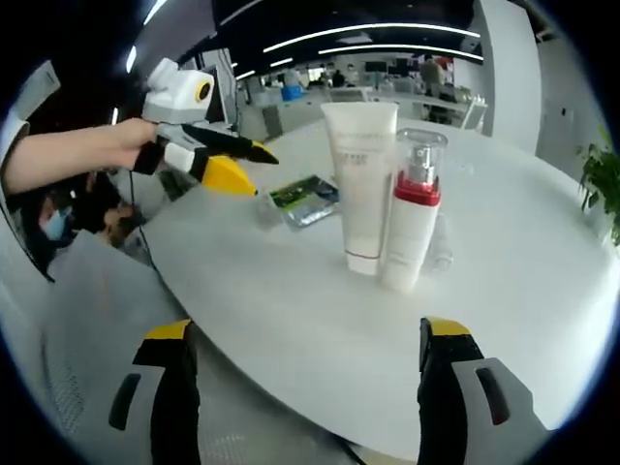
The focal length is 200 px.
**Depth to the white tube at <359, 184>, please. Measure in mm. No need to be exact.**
166 mm

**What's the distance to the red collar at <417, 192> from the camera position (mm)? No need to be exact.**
133 mm

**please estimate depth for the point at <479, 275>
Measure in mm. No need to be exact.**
193 mm

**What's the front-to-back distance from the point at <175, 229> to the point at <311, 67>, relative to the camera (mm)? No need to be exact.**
3587 mm

